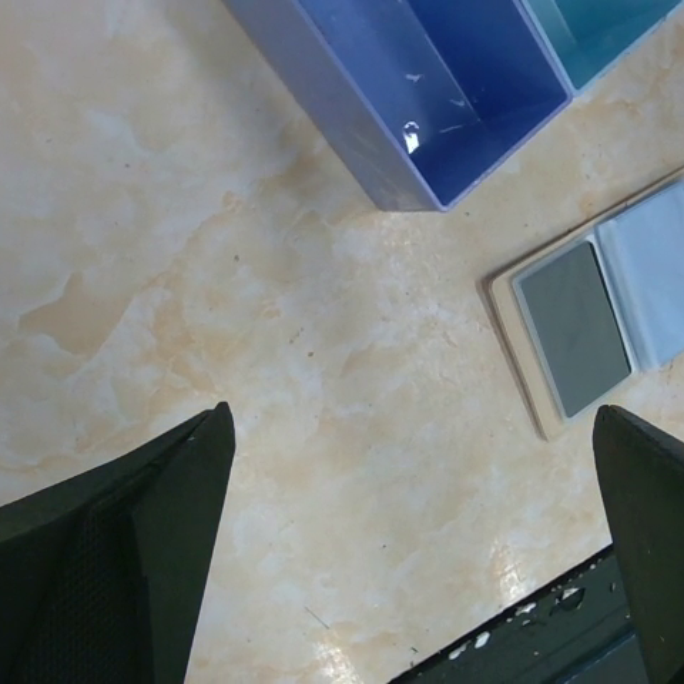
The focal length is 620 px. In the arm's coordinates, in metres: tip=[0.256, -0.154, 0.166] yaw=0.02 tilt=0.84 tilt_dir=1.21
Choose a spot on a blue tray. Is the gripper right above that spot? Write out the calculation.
Blue tray: at (425, 79)
Going straight down, the gripper lands at: (286, 352)
Error right in the image ≈ 0.066 m
Error up in the image ≈ 0.129 m
Image right, in the arm's axes = (cos(yaw), sin(yaw)) = (cos(0.02), sin(0.02)) = (1.000, 0.020)
Image up, in the arm's axes = (-sin(yaw), cos(yaw)) = (-0.020, 1.000)
Move = error right · image right + error up · image up = 0.066 · (1.000, 0.020) + 0.129 · (-0.020, 1.000) = (0.063, 0.130) m
New position = tip + move = (0.256, -0.154) + (0.063, 0.130) = (0.319, -0.024) m
Length of the move = √(0.063² + 0.130²) = 0.144 m
Lined up (within 0.02 m)? 0.144 ≥ 0.02, so no
